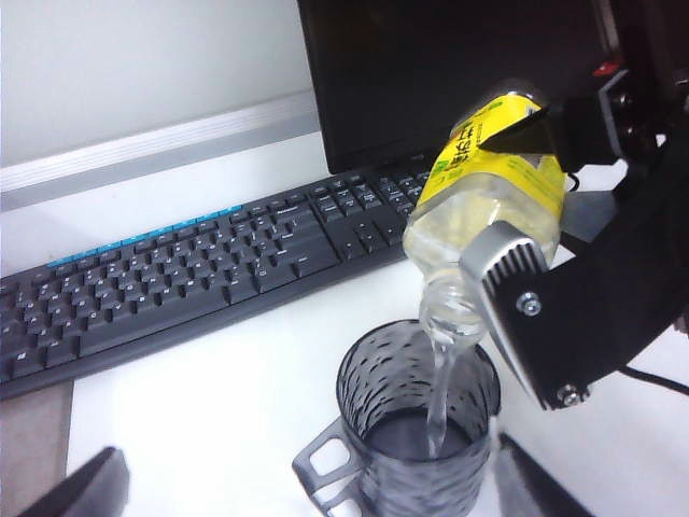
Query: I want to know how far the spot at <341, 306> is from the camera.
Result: approx. 40.2 cm
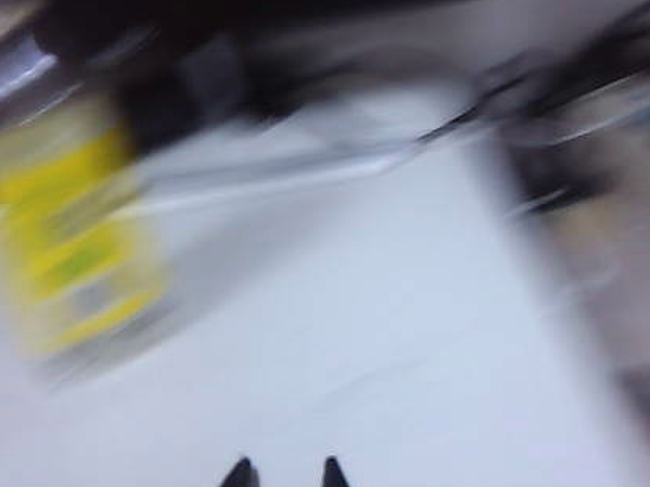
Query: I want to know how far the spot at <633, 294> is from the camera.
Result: approx. 41.4 cm
